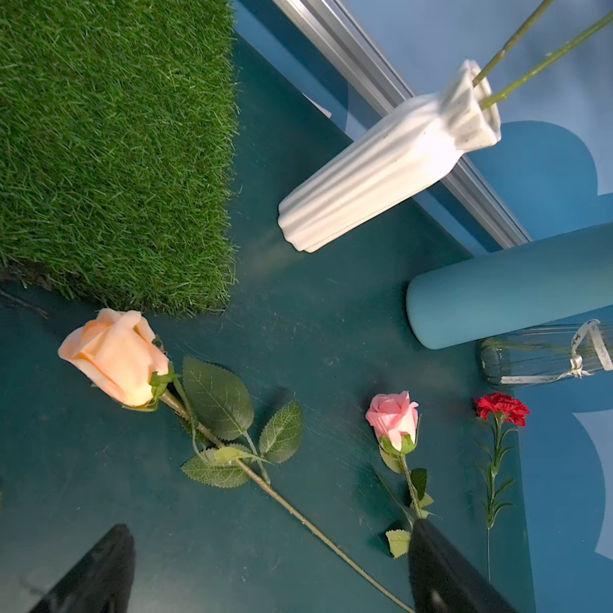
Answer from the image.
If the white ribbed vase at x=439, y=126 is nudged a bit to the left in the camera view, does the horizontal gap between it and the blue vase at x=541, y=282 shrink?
No

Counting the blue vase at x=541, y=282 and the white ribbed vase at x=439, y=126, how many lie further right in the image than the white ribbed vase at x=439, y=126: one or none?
One

